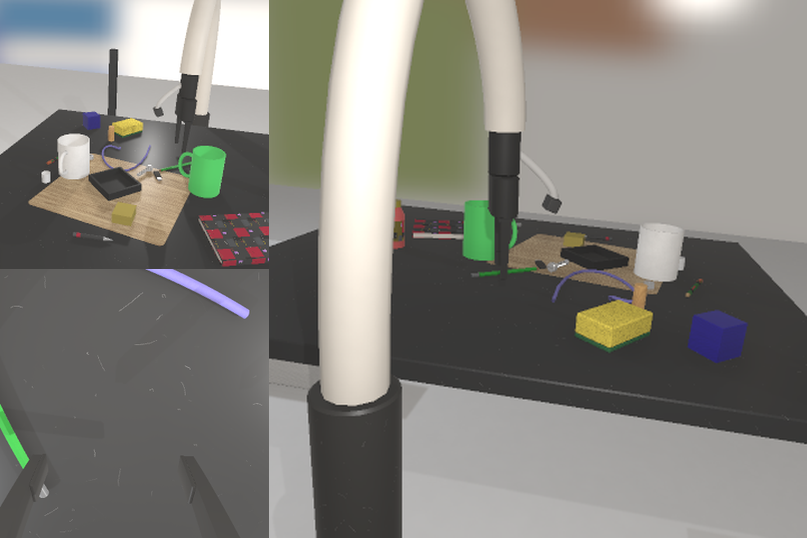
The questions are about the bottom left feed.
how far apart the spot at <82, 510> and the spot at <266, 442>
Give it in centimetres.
about 14.5 centimetres
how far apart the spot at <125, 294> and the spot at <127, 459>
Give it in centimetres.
about 10.1 centimetres
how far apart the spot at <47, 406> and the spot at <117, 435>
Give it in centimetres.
about 4.7 centimetres
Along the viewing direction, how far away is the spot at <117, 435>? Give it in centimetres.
about 15.6 centimetres
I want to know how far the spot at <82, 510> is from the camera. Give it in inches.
about 7.0 inches
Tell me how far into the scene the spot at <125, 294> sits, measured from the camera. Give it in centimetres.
about 12.7 centimetres
